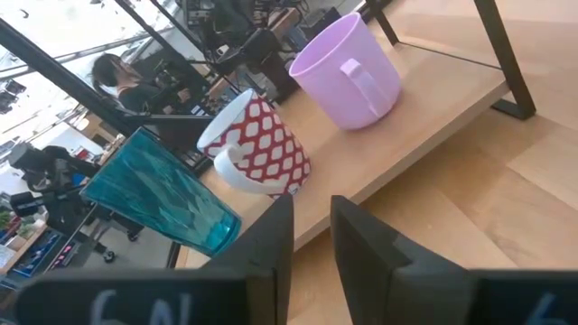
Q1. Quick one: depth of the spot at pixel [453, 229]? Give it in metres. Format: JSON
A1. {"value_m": 0.222}

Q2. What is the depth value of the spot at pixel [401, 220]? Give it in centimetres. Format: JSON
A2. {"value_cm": 26.1}

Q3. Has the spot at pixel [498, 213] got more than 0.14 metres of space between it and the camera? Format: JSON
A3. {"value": true}

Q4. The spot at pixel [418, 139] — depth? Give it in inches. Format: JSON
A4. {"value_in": 9.8}

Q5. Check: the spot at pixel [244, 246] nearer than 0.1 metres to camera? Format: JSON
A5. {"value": true}

